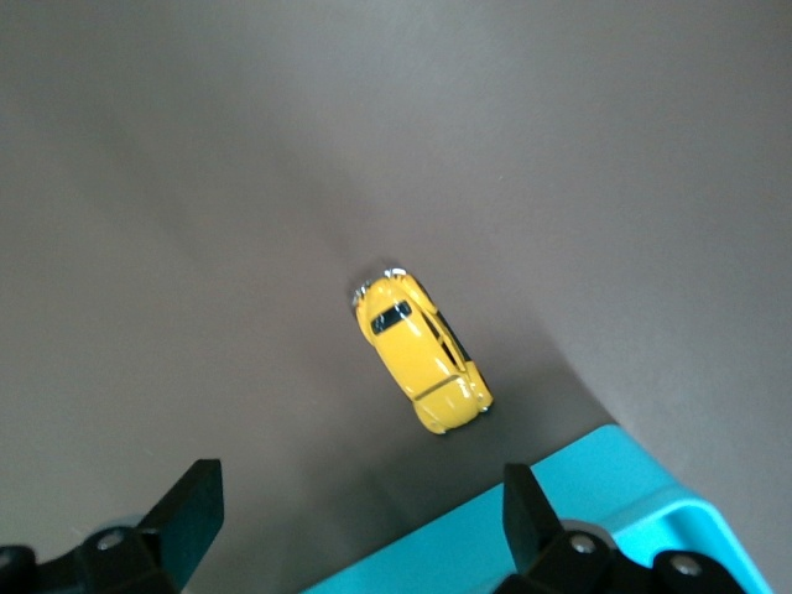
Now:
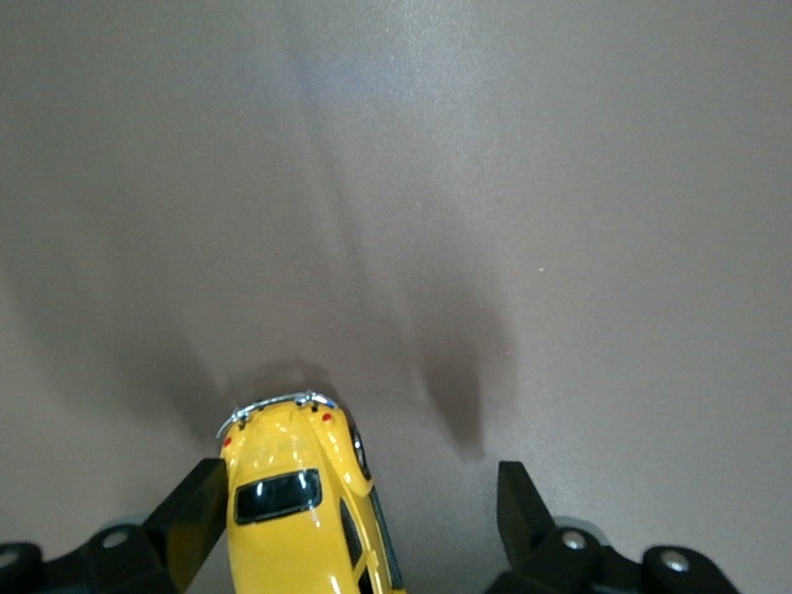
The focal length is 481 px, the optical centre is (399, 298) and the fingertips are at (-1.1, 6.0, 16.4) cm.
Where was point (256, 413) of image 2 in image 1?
[368, 289]
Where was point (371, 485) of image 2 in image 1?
[437, 309]
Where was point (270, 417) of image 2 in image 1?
[375, 286]
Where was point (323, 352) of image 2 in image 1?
[389, 248]
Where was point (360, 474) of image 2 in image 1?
[429, 303]
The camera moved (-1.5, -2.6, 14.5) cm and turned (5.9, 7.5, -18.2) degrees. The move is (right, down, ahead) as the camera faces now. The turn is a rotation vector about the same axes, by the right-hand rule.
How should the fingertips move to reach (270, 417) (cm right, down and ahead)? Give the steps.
Same point in image 1: (375, 286)
Lens distortion: small
Without the rotation = (375, 286) rotated by (-5.9, -7.5, 18.2) degrees = (309, 318)
Parallax in y = 318 - 417 = -99 px
Pixels from centre = 318 - 298 = 20 px
Depth = (focal length * move down - pixels from centre * move ahead) / parallax = (481 * (-2.6) - 20 * 14.5) / (-99) = (-1250.6 - 290) / (-99) = -1540.6 / (-99) = 15.6 cm
Right of the camera = (x - centre x) * depth / focal length = (270 - 399) * 15.6 / 481 = -4.2 cm
Down from the camera = (y - centre y) * depth / focal length = (417 - 298) * 15.6 / 481 = 3.9 cm
From the fingertips = (right, down, depth) - fingertips = (-4.2, 3.9, 15.6) - (-1.1, 6.0, 16.4) = (-3.1, -2.1, -0.8) cm
If I closed now, would that point be between the fingertips? no
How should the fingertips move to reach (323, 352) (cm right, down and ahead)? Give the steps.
Same point in image 1: (389, 248)
Lens distortion: small
Without the rotation = (389, 248) rotated by (-5.9, -7.5, 18.2) degrees = (335, 286)
Parallax in y = 286 - 352 = -66 px
Pixels from centre = 286 - 298 = -12 px
Depth = (focal length * move down - pixels from centre * move ahead) / parallax = (481 * (-2.6) - (-12) * 14.5) / (-66) = (-1250.6 - (-174)) / (-66) = -1076.6 / (-66) = 16.3 cm
Right of the camera = (x - centre x) * depth / focal length = (323 - 399) * 16.3 / 481 = -2.6 cm
Down from the camera = (y - centre y) * depth / focal length = (352 - 298) * 16.3 / 481 = 1.8 cm
From the fingertips = (right, down, depth) - fingertips = (-2.6, 1.8, 16.3) - (-1.1, 6.0, 16.4) = (-1.5, -4.2, -0.1) cm
If I closed now, would that point be between the fingertips? no
